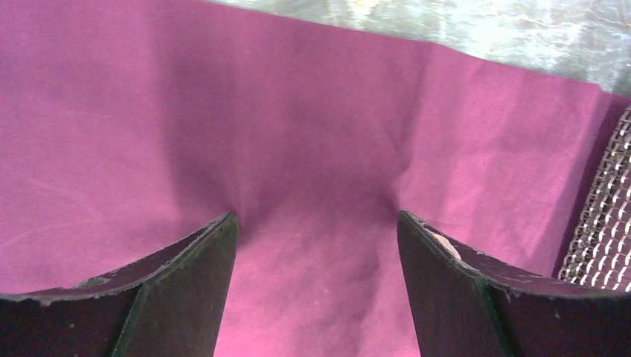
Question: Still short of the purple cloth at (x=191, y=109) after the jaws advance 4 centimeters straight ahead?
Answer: No.

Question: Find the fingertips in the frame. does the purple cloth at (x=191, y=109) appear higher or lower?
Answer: Higher.

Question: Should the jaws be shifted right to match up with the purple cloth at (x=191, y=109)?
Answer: No.

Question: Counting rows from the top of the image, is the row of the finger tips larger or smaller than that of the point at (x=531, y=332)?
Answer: Smaller.

